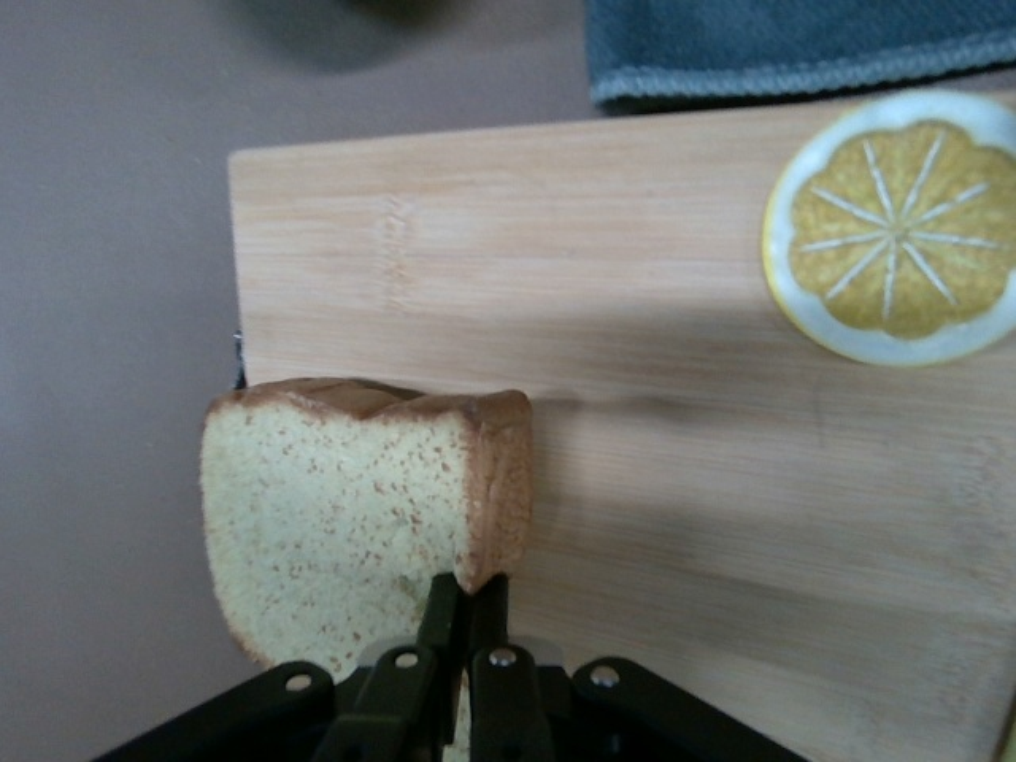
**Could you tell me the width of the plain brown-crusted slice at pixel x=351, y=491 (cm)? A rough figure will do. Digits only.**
7

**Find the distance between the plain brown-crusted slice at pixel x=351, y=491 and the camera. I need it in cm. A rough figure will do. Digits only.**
16

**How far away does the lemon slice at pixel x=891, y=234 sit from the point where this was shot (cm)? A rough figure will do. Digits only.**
13

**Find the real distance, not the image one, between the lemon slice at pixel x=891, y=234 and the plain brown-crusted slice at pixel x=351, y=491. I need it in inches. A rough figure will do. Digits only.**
6

